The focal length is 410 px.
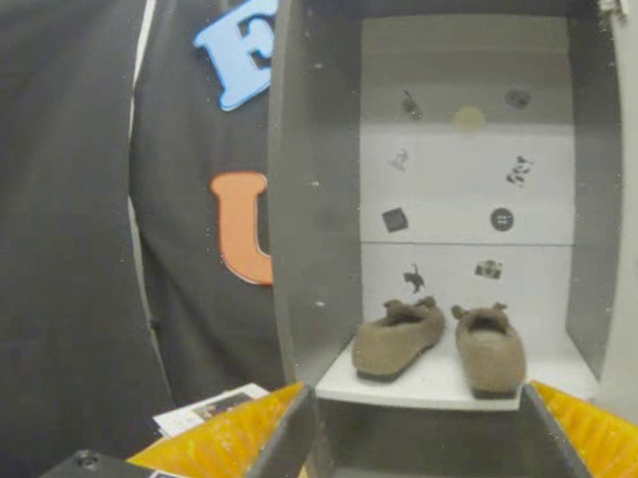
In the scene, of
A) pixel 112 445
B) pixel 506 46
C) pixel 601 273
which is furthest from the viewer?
pixel 112 445

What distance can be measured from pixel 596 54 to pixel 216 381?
44.96 inches

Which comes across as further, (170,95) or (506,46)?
(170,95)

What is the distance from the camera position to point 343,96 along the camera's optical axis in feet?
1.867

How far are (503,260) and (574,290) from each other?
125 mm

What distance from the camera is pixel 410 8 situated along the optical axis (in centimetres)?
52.5

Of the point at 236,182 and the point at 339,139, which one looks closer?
the point at 339,139

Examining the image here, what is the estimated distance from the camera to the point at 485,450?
0.518m

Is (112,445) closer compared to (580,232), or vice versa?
(580,232)

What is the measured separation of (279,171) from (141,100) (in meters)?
0.817

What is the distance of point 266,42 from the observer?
890 mm

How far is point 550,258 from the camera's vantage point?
0.568 m

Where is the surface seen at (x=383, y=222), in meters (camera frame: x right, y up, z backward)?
(0.102, 0.030, -0.654)

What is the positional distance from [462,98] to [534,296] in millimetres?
384

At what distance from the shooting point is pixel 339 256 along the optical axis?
58.1 centimetres

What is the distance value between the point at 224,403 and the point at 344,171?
22.31 inches

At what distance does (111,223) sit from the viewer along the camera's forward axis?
0.956 m

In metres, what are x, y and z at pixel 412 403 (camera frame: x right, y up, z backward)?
(0.095, -0.209, -0.415)

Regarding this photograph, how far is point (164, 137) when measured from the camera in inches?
39.20

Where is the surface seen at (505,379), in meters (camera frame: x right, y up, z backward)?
(0.186, -0.173, -0.377)

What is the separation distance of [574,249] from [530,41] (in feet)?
1.297

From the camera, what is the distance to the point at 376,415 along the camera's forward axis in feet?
2.175

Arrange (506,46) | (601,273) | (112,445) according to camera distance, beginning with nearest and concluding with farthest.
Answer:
(601,273) < (506,46) < (112,445)
